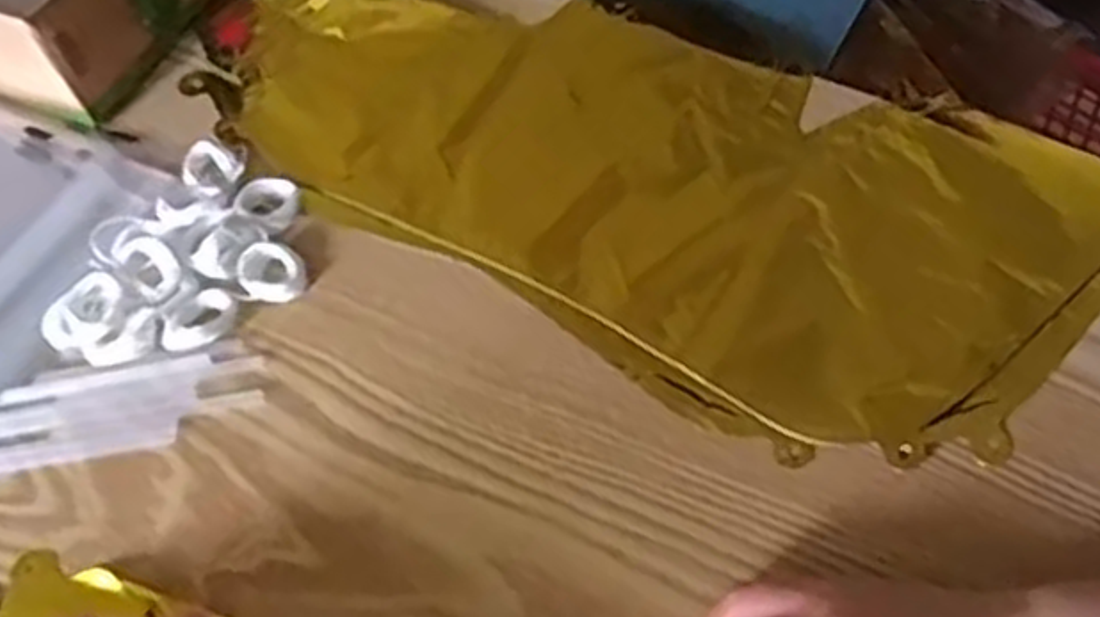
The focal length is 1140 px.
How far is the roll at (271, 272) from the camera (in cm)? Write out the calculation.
Edges: (234, 272), (306, 272)
Physical size: about 3.0 cm
Size in the image = 306 - 234 = 72 px
Depth = focal length * physical size / size in the image = 1140 * 3.0 / 72 = 47.5 cm
